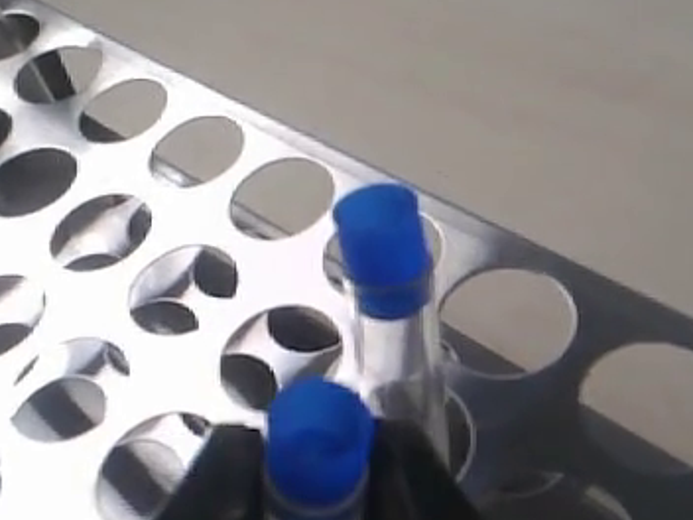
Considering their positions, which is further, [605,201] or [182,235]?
[605,201]

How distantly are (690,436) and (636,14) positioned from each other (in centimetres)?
17.8

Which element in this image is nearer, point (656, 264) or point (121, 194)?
point (121, 194)

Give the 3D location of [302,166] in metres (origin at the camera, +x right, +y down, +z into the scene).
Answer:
(-0.009, -0.019, 0.192)

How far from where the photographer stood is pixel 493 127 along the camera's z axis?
0.322 meters

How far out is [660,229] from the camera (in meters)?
0.278

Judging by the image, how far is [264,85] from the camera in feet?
1.186

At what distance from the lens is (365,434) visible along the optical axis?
0.104m

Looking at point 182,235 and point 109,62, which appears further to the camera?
point 109,62

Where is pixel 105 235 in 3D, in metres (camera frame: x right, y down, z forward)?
(-0.049, -0.005, 0.196)

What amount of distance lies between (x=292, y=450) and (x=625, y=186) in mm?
215

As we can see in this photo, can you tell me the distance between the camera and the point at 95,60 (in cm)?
23.1

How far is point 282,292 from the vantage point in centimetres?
16.9

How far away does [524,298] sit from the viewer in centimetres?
26.9

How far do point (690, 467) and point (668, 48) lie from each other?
0.768 ft

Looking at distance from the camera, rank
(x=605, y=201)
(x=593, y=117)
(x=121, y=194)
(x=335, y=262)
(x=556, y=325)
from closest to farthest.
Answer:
(x=335, y=262) < (x=121, y=194) < (x=556, y=325) < (x=605, y=201) < (x=593, y=117)

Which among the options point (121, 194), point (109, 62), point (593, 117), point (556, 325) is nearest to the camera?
point (121, 194)

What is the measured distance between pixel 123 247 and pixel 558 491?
0.328ft

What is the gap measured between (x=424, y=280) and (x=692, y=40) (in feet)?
0.803

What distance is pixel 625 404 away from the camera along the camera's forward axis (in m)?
0.240

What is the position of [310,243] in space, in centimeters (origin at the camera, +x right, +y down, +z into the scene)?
(-0.7, -0.3, 17.6)

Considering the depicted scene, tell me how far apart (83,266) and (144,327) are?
22mm

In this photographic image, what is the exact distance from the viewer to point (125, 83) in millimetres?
222
